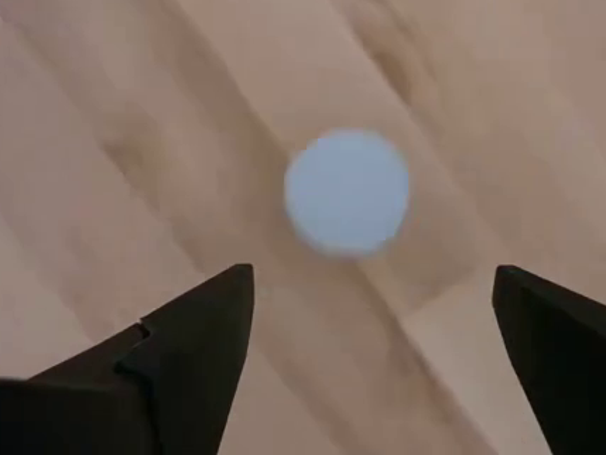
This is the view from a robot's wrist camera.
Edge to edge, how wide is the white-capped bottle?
about 2.5 cm

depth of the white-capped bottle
about 9.3 cm

